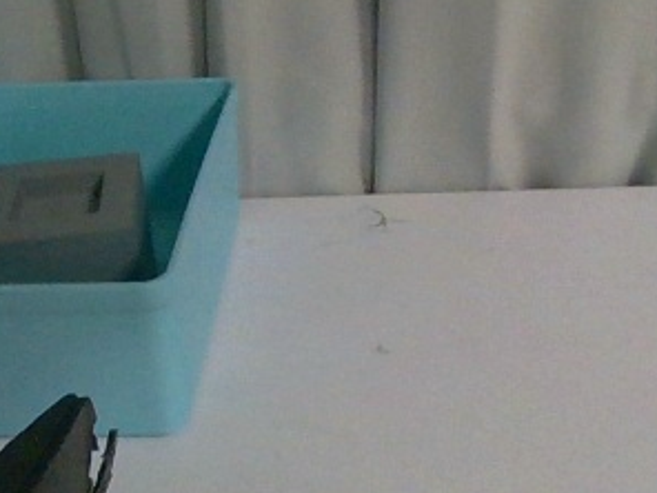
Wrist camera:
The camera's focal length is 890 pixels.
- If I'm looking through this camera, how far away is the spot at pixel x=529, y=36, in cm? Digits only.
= 59.9
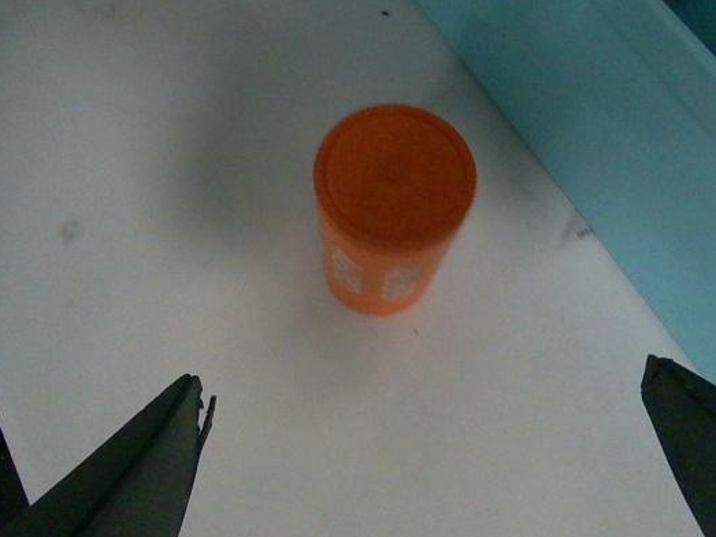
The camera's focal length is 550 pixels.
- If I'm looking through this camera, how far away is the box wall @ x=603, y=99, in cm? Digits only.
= 18.2
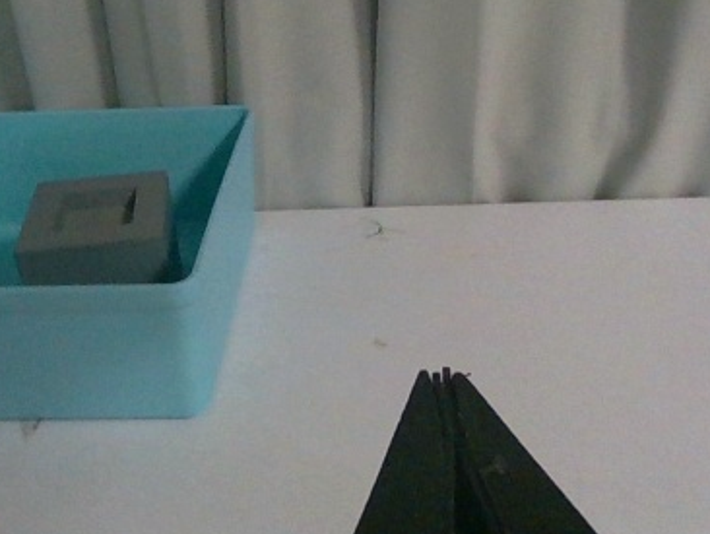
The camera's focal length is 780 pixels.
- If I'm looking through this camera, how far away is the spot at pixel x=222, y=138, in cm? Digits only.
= 59.7
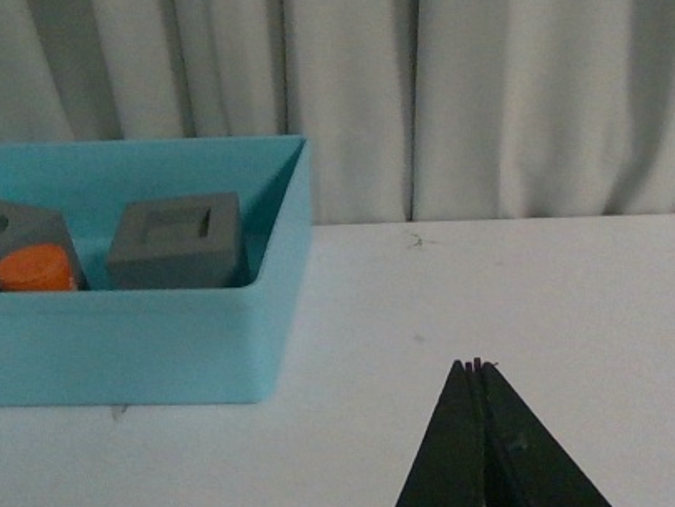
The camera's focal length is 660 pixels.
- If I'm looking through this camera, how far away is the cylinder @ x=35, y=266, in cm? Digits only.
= 48.1
